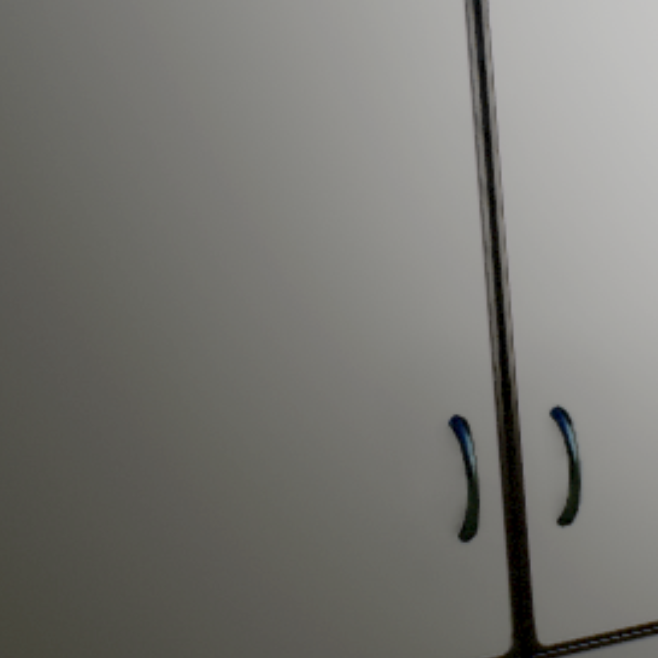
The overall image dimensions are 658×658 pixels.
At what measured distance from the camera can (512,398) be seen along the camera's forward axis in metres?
0.92

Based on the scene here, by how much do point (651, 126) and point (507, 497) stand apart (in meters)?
0.53

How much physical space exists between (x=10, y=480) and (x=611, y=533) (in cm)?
68

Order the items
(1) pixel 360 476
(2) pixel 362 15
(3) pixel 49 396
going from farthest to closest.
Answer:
1. (2) pixel 362 15
2. (1) pixel 360 476
3. (3) pixel 49 396

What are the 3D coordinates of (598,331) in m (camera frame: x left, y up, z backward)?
(-0.35, 0.00, -0.95)

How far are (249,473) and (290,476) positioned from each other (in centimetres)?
4

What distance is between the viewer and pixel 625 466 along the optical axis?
94 cm

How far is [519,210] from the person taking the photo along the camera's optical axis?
3.11 feet

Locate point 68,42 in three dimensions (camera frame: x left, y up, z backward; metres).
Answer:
(0.24, 0.27, -0.86)

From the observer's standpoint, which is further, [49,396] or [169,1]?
[169,1]

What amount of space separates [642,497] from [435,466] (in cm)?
30

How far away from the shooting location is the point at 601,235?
38.1 inches

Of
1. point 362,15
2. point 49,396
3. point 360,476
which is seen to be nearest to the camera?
point 49,396

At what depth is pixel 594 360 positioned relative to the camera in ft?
3.11

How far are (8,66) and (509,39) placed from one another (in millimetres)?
544

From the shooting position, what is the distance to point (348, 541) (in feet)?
2.81

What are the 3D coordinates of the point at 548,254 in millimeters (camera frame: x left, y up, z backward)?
(-276, 91, -949)

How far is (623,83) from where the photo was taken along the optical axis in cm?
100

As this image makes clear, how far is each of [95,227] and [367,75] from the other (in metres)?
0.34

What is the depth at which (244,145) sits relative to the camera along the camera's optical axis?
0.88 metres

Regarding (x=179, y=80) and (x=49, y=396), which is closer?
(x=49, y=396)

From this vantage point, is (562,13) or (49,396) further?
(562,13)

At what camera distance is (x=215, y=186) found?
0.87 metres
